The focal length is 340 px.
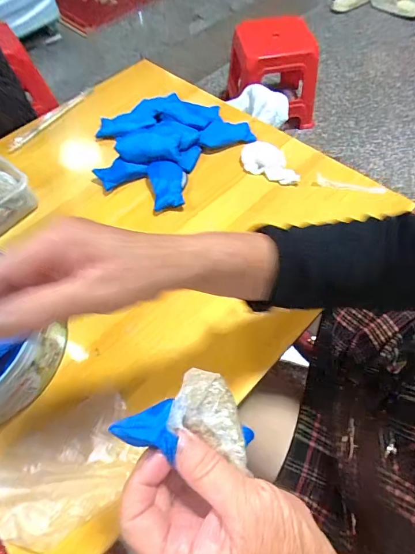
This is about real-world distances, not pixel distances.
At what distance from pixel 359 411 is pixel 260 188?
1.071ft

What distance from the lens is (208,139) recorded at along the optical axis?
1.777 feet

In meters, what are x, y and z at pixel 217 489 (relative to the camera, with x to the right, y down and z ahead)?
(0.005, 0.115, 0.186)

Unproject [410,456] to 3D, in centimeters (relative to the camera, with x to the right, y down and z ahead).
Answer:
(15.7, 13.8, 26.6)

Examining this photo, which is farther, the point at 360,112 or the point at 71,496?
the point at 360,112

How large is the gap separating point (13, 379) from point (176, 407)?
0.682 feet

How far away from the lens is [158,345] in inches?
15.49

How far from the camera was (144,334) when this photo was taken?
1.293ft

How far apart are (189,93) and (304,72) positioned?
739 millimetres

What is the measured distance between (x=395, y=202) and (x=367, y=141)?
94.9cm

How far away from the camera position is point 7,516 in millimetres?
313

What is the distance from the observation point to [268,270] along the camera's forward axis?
0.873 ft

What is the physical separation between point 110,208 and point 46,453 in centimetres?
32.1

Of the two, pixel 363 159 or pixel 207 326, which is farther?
pixel 363 159

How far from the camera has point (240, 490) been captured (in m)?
0.185

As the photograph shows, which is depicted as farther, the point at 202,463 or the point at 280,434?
the point at 280,434

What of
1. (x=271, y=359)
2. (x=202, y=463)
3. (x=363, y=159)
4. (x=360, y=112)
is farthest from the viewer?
(x=360, y=112)

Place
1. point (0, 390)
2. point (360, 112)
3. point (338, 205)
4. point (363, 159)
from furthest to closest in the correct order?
point (360, 112)
point (363, 159)
point (338, 205)
point (0, 390)

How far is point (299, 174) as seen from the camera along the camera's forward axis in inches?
19.67

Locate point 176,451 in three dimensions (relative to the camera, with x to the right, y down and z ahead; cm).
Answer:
(-1.8, 10.0, 19.8)

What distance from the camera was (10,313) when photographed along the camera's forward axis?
7.11 inches

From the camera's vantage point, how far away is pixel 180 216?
48.7 cm

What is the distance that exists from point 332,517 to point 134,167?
511 mm
